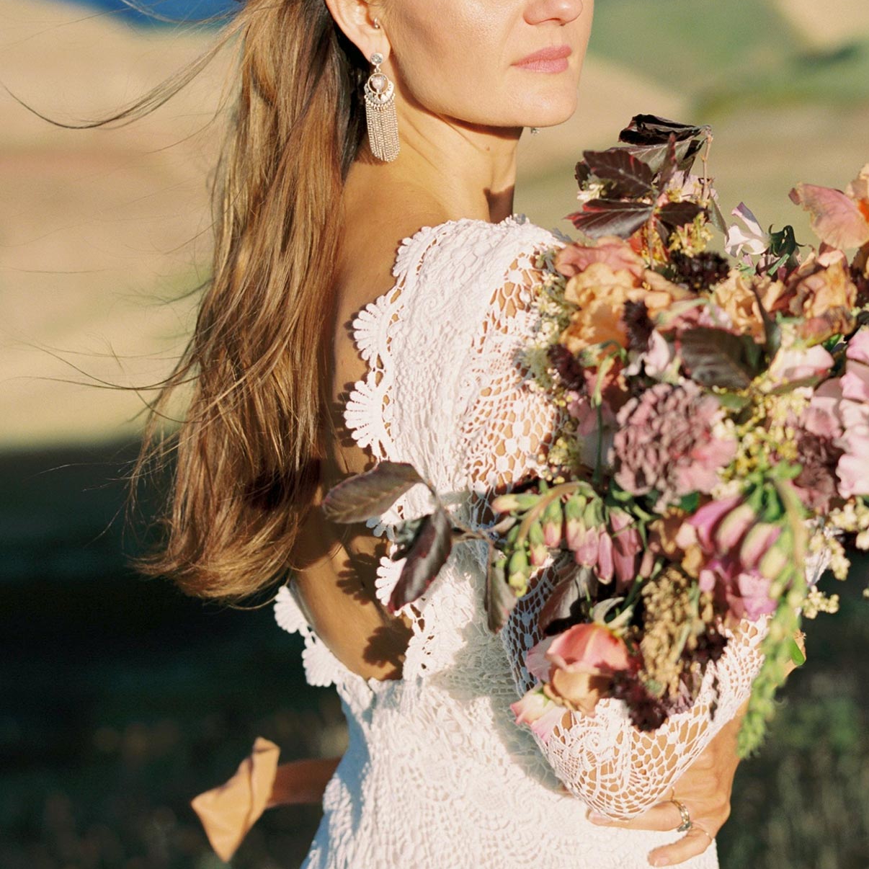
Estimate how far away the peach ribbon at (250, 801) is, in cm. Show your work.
Edges: (209, 841), (338, 758)
Real size: about 26.8 cm
Size in pixels = sqrt((338 - 209)^2 + (841 - 758)^2) = 153 px
Focal length: about 1370 px
Depth = focal length * real size / size in pixels = 1370 * 26.8 / 153 = 240.0 cm
